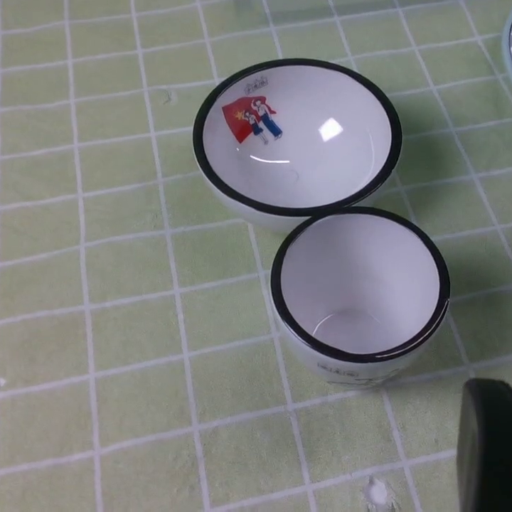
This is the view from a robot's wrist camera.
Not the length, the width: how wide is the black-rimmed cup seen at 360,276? 0.076 meters
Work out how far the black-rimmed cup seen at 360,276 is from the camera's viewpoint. 0.326 meters
